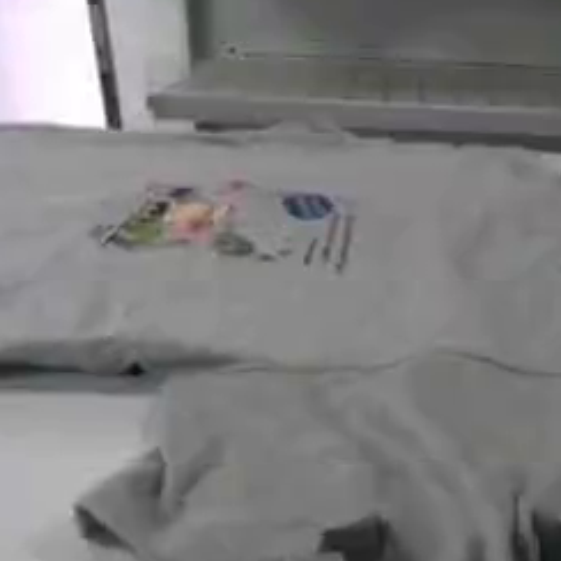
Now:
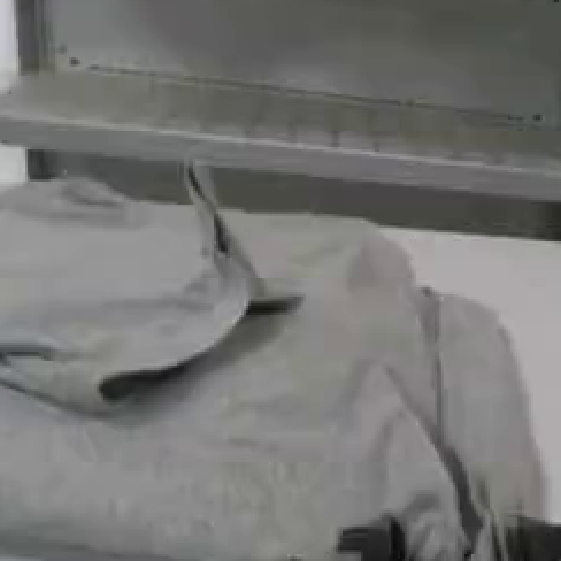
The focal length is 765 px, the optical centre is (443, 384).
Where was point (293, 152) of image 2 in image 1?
[422, 112]
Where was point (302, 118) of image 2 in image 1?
[426, 83]
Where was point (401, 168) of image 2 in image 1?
[514, 120]
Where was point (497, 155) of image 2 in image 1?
out of view
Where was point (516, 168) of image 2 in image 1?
out of view
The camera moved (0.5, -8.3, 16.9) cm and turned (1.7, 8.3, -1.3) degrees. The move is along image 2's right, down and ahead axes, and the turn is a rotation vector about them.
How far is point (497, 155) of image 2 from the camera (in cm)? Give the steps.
Same point in image 1: out of view, so can't triangulate
Depth ≈ 111.7 cm
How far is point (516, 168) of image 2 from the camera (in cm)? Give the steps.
Same point in image 1: out of view, so can't triangulate
Depth ≈ 106.6 cm
